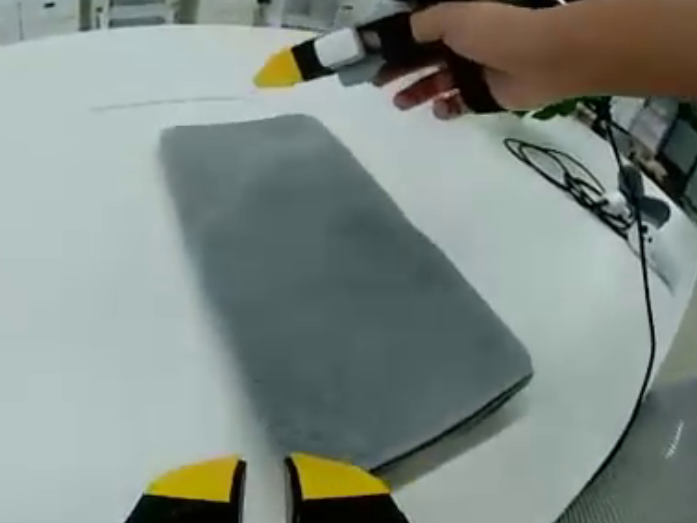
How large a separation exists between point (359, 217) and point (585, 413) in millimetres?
262

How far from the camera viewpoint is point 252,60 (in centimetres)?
66.9

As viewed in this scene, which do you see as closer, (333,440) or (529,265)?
(333,440)

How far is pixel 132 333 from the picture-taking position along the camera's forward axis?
0.199m

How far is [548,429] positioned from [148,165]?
1.326 ft

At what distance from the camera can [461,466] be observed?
203 millimetres

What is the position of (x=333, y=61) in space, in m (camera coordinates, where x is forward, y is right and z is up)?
(0.247, -0.006, 0.138)

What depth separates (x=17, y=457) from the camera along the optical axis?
0.122m

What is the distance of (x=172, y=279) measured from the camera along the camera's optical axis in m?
0.238

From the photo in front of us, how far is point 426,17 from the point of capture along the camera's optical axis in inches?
8.51

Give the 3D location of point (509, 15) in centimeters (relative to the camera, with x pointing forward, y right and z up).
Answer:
(19.1, 10.5, 14.8)

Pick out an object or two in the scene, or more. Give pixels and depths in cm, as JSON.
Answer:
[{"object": "grey plush rectangular towel", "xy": [331, 291], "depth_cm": 27.2}]

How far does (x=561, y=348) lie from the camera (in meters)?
0.309

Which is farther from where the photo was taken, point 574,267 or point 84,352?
point 574,267

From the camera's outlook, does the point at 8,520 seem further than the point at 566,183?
No

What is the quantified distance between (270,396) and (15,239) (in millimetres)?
225

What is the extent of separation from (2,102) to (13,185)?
27.5 cm

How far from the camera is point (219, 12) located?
2.196 m
